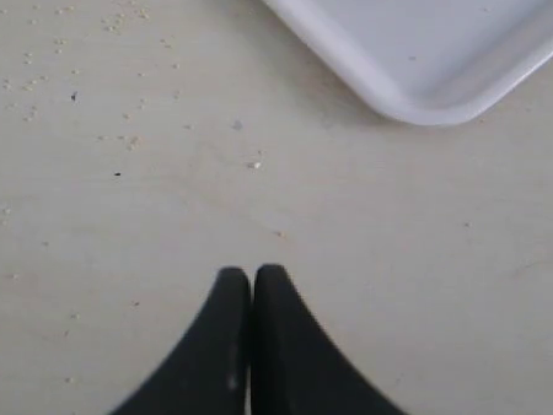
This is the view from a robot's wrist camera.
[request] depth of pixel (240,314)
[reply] 97mm from the camera.
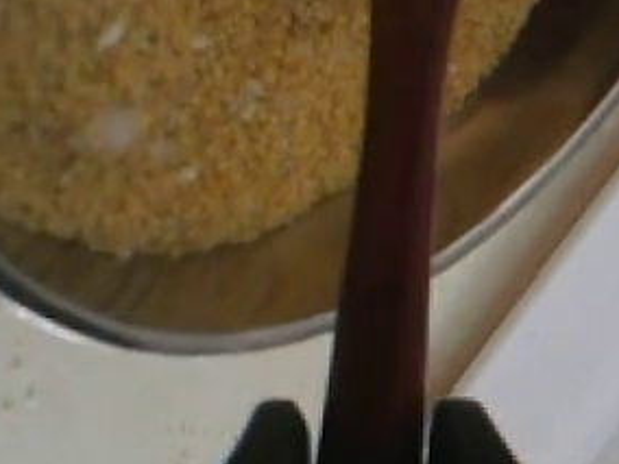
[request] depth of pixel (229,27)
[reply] 131mm from the camera.
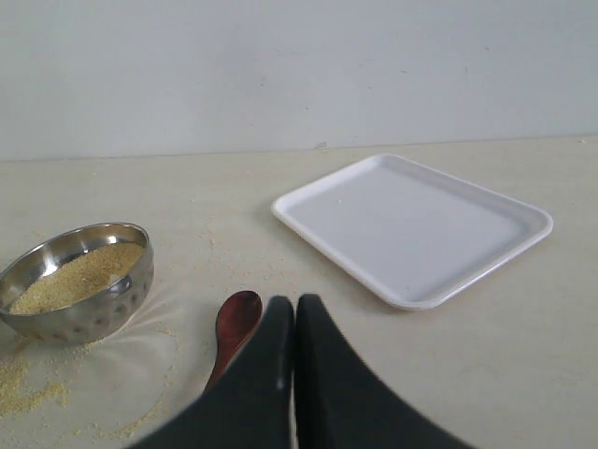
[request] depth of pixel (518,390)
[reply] 310mm from the camera.
